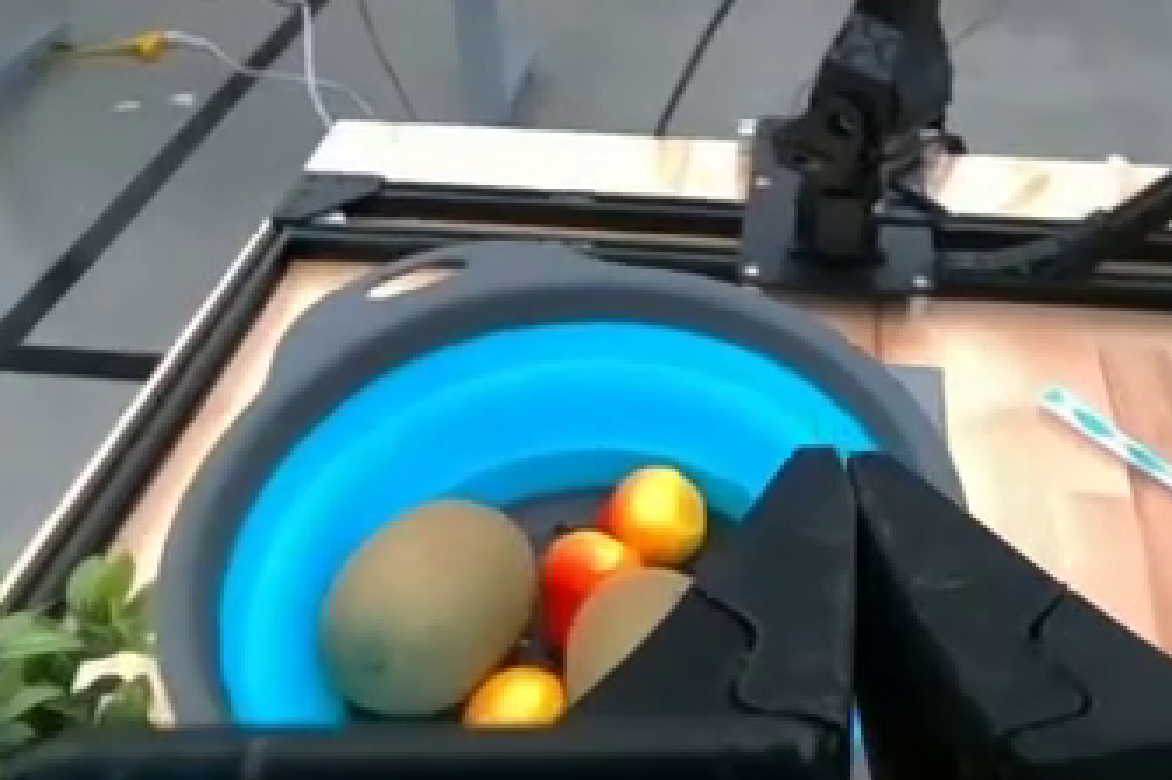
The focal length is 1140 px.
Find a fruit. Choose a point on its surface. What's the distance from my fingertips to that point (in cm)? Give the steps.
Where the fingertips would meet: pixel (849, 512), depth ≈ 11.0 cm
Fruit: pixel (428, 606), depth ≈ 30.1 cm
Ahead = object depth - fingertip depth = 30.1 - 11.0 = 19.1 cm
Right of the fingertips ≈ -9.4 cm
Down from the fingertips ≈ 5.9 cm
Straight-line distance = sqrt(ahead^2 + right^2 + down^2) = sqrt(19.1^2 + (-9.4)^2 + 5.9^2) = 22.1 cm
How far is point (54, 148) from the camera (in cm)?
254.6
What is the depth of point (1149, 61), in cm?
295.7
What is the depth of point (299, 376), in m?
0.325
